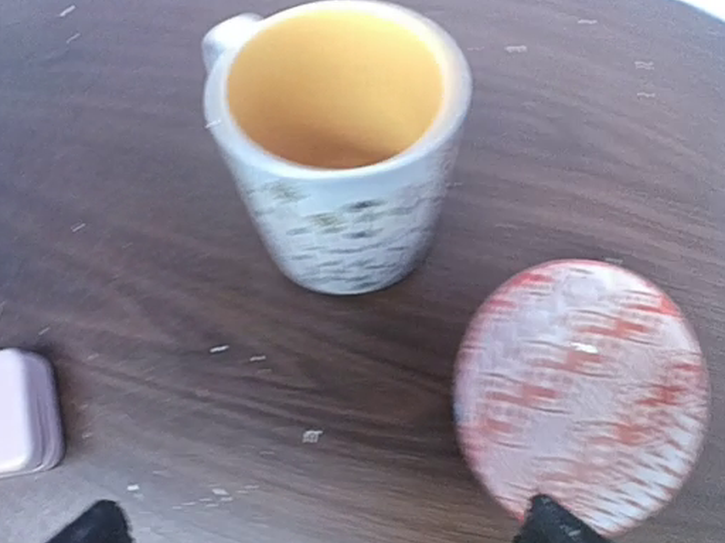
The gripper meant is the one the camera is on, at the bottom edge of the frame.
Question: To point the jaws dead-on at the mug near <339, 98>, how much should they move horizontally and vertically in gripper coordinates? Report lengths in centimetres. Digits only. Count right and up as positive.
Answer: (+0.8, +7.7)

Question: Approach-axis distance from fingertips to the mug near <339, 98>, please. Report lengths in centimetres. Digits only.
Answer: 15.8

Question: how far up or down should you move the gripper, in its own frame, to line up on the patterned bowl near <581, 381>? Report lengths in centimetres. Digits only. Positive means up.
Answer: -2.9

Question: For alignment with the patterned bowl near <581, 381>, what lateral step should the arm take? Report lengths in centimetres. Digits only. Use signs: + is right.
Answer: +11.4

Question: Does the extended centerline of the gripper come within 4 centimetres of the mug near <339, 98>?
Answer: no

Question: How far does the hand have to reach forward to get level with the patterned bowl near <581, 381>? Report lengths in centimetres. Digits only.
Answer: 8.8

